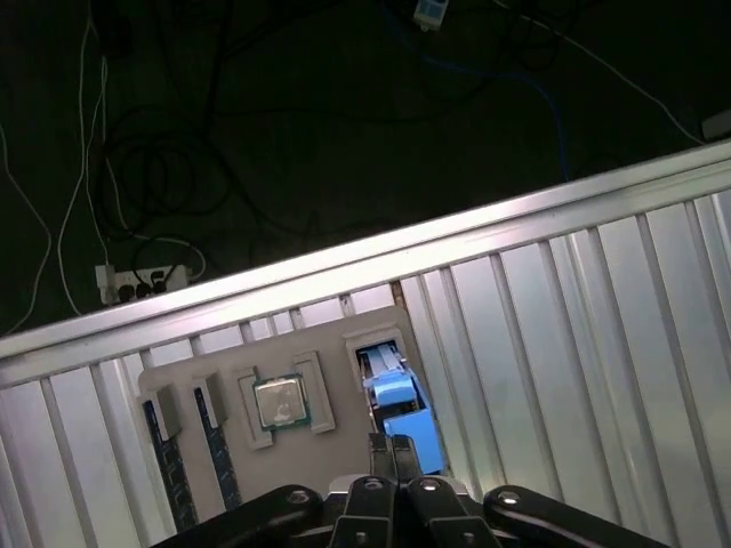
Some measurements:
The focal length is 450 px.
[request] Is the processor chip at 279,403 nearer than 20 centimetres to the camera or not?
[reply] No.
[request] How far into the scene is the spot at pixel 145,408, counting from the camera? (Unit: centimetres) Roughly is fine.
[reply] 31 centimetres.
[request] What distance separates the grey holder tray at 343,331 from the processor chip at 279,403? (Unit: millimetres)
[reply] 69 millimetres.
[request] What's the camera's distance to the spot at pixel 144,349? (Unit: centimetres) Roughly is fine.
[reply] 35 centimetres.
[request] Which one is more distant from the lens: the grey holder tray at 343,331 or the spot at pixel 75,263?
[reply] The spot at pixel 75,263.
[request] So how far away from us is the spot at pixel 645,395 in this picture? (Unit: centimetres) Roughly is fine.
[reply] 35 centimetres.
